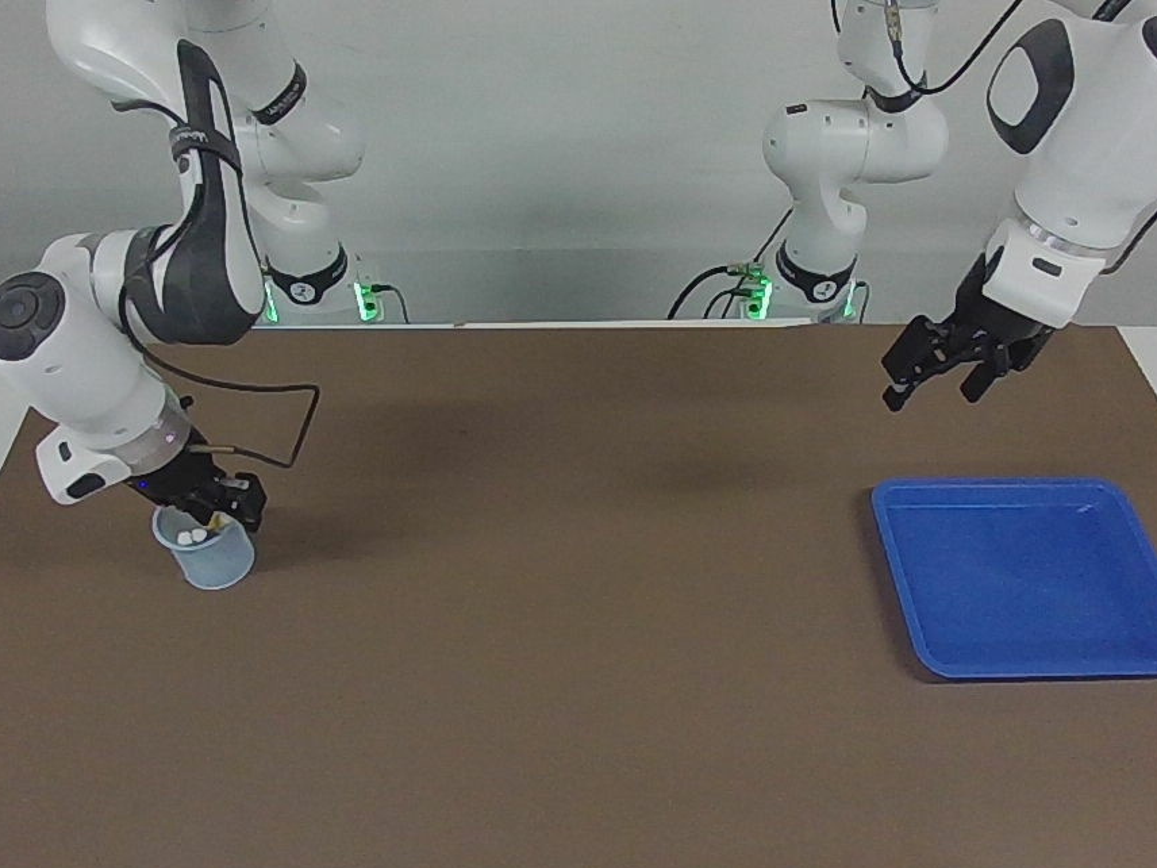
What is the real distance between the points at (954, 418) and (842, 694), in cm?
44.8
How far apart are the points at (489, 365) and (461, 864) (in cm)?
66.1
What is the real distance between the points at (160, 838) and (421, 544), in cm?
40.4
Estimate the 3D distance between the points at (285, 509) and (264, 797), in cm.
35.0
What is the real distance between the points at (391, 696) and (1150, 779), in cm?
80.3
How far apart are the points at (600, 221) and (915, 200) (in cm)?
69.2
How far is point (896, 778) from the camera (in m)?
0.87
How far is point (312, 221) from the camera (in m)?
1.21
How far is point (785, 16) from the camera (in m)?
1.52
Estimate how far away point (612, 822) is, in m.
0.84
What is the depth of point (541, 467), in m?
1.10
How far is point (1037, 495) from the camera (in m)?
1.06
